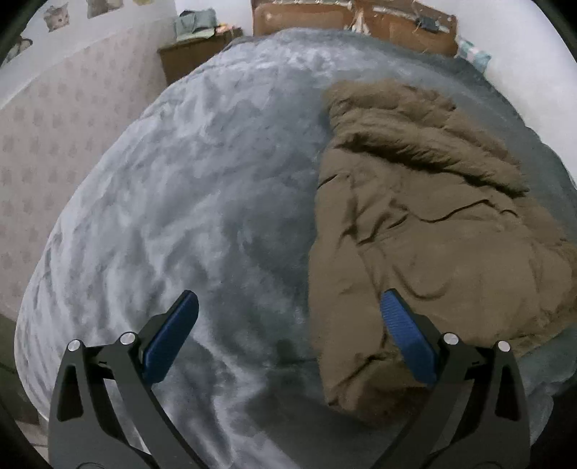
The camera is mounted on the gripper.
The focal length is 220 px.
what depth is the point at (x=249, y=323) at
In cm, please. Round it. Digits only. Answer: 18
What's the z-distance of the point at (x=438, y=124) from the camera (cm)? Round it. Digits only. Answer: 30
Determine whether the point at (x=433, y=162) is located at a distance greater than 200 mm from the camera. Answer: yes
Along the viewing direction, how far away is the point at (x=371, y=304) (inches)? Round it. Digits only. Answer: 6
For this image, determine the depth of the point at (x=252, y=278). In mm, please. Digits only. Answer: 207
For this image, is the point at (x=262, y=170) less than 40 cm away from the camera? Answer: yes
